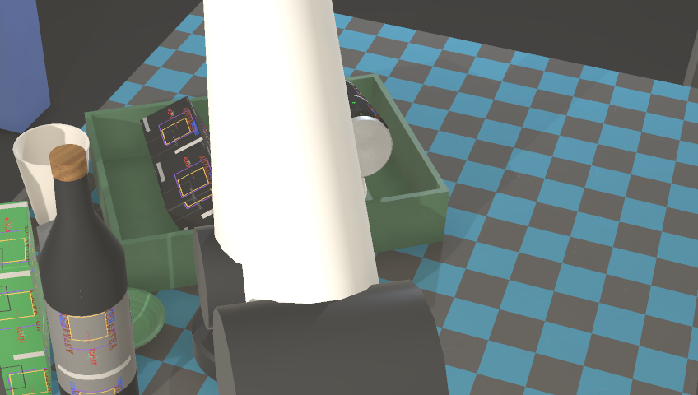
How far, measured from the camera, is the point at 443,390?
595mm

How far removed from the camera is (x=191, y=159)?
1.307m

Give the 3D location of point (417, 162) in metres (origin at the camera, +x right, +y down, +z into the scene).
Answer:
(0.083, -0.042, 1.373)

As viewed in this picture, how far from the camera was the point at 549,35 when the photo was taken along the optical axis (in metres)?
3.069

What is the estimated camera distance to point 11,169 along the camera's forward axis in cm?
250.7

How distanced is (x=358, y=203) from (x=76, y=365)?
1.615ft

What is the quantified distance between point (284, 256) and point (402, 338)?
0.083 m

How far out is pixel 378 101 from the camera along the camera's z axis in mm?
1486

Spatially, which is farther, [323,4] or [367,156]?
[367,156]

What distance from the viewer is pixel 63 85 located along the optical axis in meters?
2.776

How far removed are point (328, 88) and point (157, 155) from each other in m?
0.674

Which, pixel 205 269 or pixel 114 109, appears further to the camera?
pixel 114 109

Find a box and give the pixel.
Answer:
(182, 163)

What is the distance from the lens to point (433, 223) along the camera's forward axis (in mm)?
1328

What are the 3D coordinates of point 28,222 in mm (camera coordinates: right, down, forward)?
(-304, 24, 1080)

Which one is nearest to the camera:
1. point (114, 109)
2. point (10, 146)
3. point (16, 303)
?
point (16, 303)

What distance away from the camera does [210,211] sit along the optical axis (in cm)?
127.7

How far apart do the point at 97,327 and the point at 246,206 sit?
41.7cm
